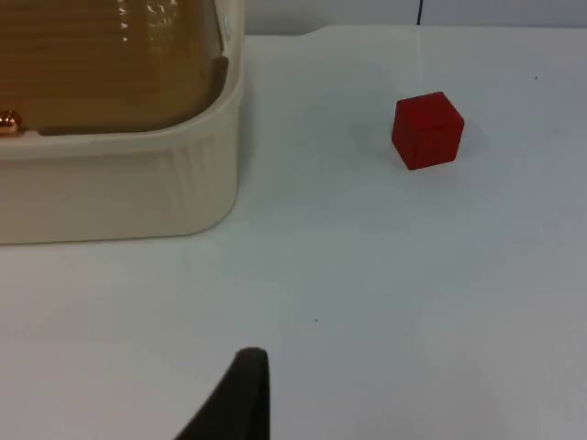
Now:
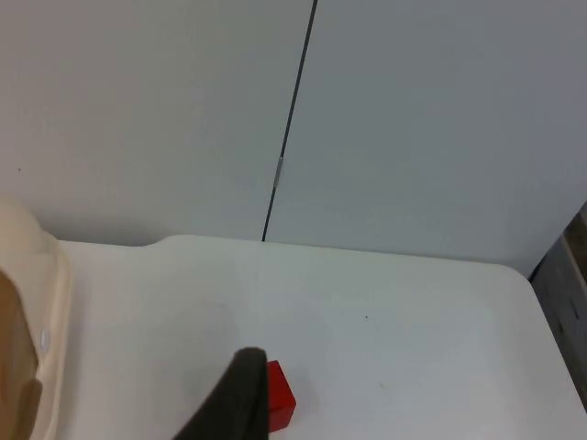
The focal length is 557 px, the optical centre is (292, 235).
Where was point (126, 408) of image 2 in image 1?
[297, 147]
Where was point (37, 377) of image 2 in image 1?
[223, 54]
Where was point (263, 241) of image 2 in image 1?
[418, 24]
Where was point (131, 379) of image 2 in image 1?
[300, 127]
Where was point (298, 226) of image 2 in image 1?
[456, 0]
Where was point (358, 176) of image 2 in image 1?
out of view
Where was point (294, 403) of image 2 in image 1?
[462, 124]
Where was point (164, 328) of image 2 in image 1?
[326, 92]
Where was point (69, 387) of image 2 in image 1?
[246, 132]
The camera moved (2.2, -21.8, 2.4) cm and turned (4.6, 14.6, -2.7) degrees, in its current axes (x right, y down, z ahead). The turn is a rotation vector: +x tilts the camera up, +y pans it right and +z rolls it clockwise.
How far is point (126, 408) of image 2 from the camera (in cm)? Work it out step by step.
In image 1: (297, 147)
Lens distortion: small
Corrected for the turn = (297, 147) rotated by (-4.6, -14.6, 2.7) degrees = (156, 188)
Shift in y = 188 - 408 = -220 px
Pixels from centre = 188 - 235 = -47 px
Depth = (focal length * move down - pixels from centre * move ahead) / shift = (557 * (-21.8) - (-47) * 2.4) / (-220) = (-12142.6 - (-112.8)) / (-220) = -12029.8 / (-220) = 54.7 cm
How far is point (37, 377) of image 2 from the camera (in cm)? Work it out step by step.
In image 1: (223, 54)
Lens distortion: small
Corrected for the turn = (223, 54) rotated by (-4.6, -14.6, 2.7) degrees = (83, 86)
Shift in y = 86 - 377 = -291 px
Pixels from centre = 86 - 235 = -149 px
Depth = (focal length * move down - pixels from centre * move ahead) / shift = (557 * (-21.8) - (-149) * 2.4) / (-291) = (-12142.6 - (-357.6)) / (-291) = -11785 / (-291) = 40.5 cm
